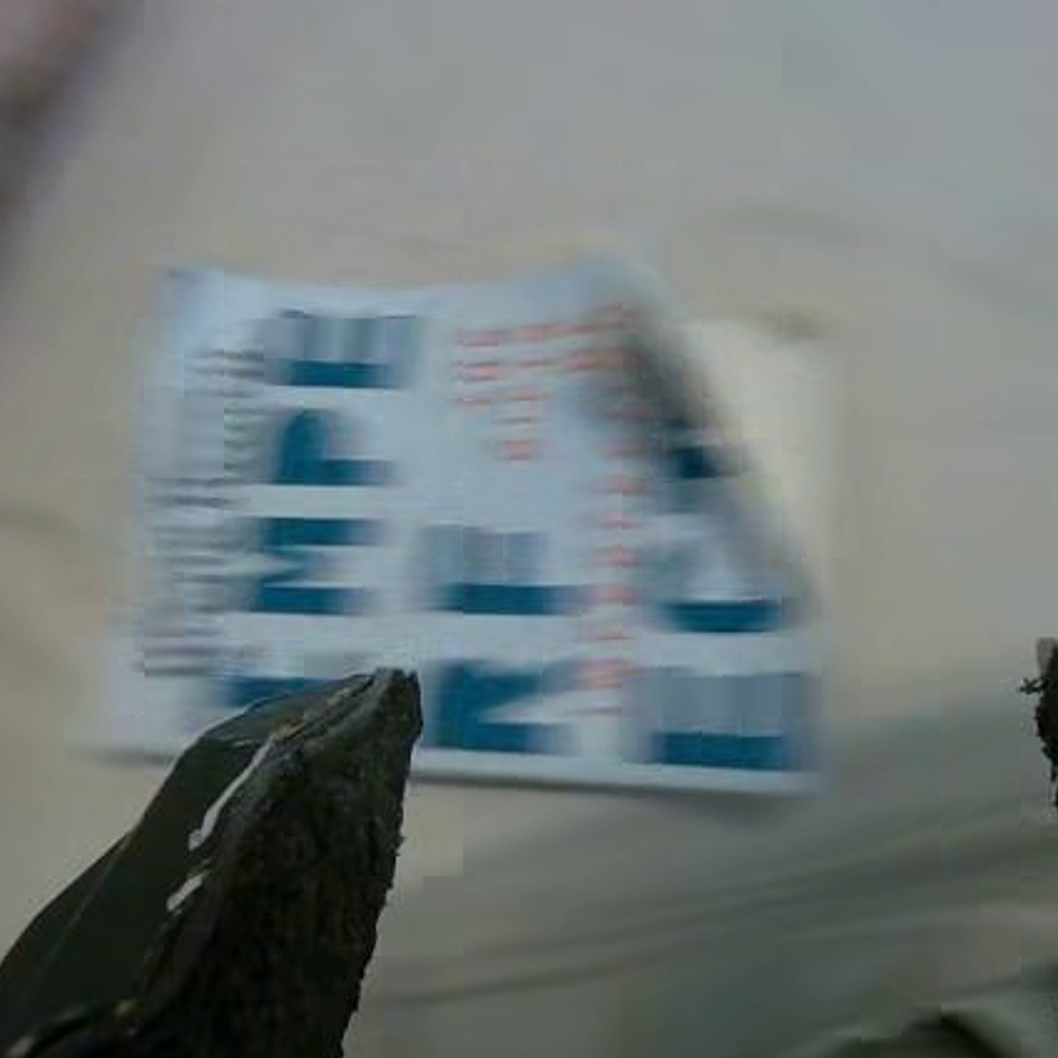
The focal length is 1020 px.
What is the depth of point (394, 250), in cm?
35.7
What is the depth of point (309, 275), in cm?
35.8
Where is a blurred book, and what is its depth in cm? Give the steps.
Pixel: (471, 536)
Edges: (459, 779), (486, 282)
Apparent size = √((486 − 459)² + (779 − 282)²) = 498 px
True size ≈ 13.9 cm
Depth = focal length × true size / apparent size = 1020 × 13.9 / 498 = 28.5 cm
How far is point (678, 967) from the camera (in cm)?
28.7
